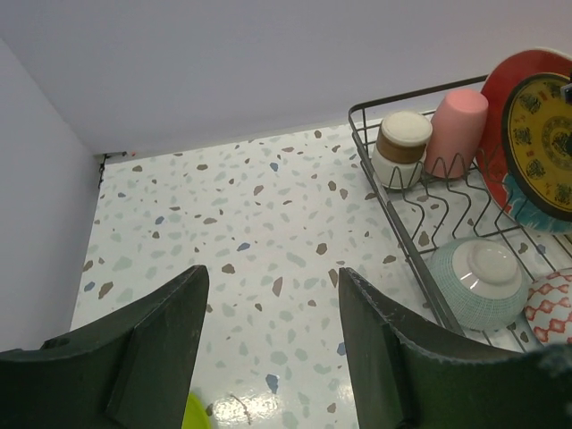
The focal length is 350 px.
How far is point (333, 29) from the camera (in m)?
0.51
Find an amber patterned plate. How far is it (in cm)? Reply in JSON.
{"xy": [523, 156], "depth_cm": 38.6}
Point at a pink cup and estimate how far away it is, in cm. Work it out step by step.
Position in the image: (459, 118)
Edges: (444, 177), (466, 88)
Size in pixels = √((466 - 444)² + (177 - 88)²) = 92 px
Actual size ≈ 11.9 cm
Depth = focal length · actual size / size in pixels = 350 · 11.9 / 92 = 45.3 cm
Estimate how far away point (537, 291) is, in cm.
38.0
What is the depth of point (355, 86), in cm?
60.4
